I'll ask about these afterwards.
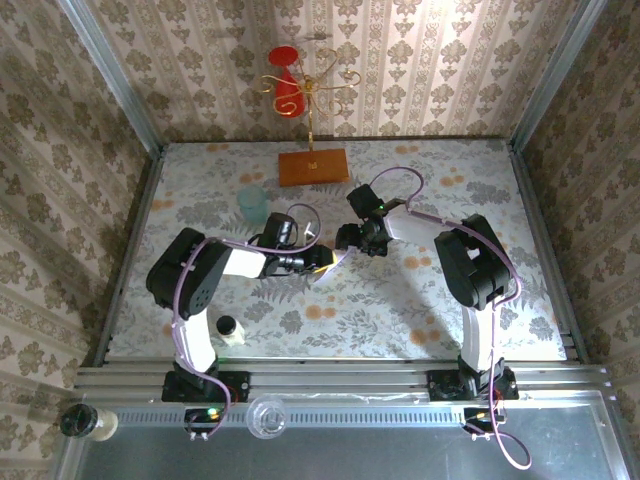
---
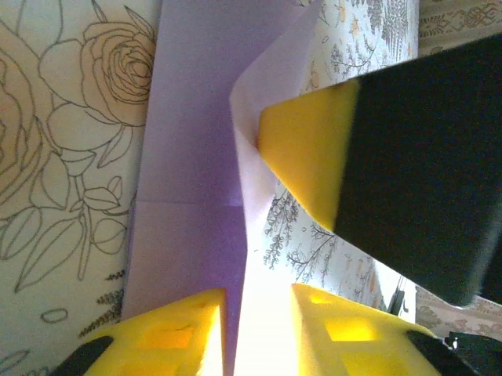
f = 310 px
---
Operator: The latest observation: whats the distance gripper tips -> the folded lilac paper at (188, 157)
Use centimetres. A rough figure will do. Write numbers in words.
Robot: Five centimetres.
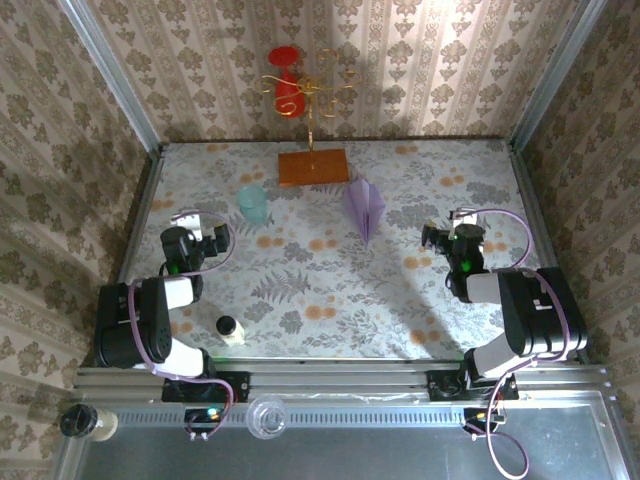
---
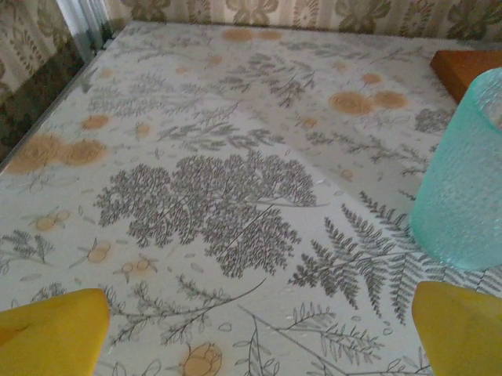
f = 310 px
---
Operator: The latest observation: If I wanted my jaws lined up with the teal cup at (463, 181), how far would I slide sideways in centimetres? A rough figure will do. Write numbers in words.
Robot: Right: ten centimetres.
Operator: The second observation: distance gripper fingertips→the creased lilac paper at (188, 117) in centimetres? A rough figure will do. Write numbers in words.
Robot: Six centimetres.
